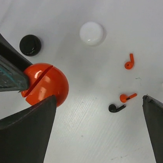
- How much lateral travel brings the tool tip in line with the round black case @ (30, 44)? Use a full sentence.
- Taken left-right from the claw, the round black case @ (30, 44) is located 5.9 inches to the left.
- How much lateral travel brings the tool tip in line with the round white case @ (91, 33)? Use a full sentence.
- Taken left-right from the claw, the round white case @ (91, 33) is located 0.6 inches to the left.
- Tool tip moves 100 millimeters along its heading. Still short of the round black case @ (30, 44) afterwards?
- yes
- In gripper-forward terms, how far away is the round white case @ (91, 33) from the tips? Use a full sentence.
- Counting only the direction the gripper points, the round white case @ (91, 33) is ahead of the jaw tips by 7.2 inches.
